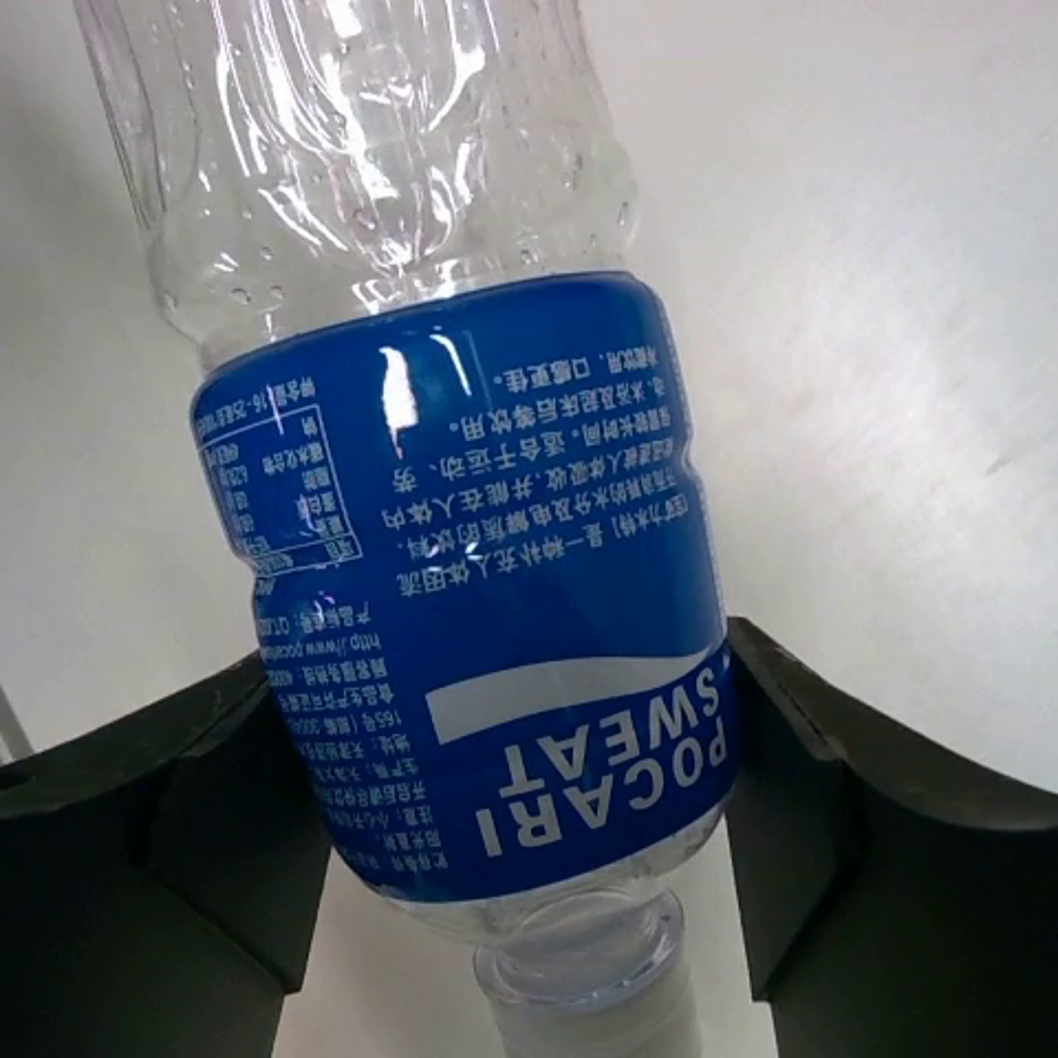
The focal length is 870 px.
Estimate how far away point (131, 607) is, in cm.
27.9
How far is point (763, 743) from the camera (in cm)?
11.0
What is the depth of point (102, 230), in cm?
28.7
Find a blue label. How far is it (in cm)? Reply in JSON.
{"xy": [457, 490], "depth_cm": 9.4}
